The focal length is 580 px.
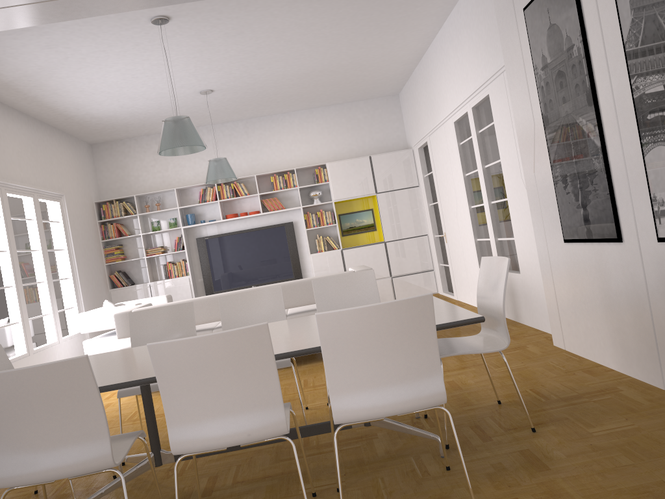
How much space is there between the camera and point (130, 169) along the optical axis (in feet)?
32.3

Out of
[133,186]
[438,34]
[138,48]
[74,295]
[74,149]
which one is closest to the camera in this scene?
[138,48]

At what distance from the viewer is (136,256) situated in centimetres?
975

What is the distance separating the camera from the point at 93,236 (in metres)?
9.15

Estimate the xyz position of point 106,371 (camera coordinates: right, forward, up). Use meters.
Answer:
(-1.18, 3.01, -0.70)

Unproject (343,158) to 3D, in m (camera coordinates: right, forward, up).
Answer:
(0.20, 10.03, 1.38)

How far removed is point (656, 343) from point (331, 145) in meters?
7.27

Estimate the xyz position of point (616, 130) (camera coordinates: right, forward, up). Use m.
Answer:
(1.67, 3.39, 0.63)

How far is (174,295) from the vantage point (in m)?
9.48

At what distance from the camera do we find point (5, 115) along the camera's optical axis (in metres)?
6.94

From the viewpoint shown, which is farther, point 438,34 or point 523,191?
point 438,34

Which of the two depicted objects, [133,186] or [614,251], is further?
[133,186]

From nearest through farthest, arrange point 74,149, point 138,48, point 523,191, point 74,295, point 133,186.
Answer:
point 523,191 < point 138,48 < point 74,295 < point 74,149 < point 133,186

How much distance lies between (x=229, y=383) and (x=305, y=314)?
3.52 m

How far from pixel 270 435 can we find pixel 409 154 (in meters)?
7.86

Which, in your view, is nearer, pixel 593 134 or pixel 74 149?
pixel 593 134

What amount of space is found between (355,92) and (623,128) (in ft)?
21.2

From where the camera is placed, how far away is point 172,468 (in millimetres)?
3497

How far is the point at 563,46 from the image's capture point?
380cm

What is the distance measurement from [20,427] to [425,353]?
1.61 meters

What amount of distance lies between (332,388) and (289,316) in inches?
137

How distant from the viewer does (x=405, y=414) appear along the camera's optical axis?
7.87 ft

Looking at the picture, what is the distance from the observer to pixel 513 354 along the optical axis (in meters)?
4.79
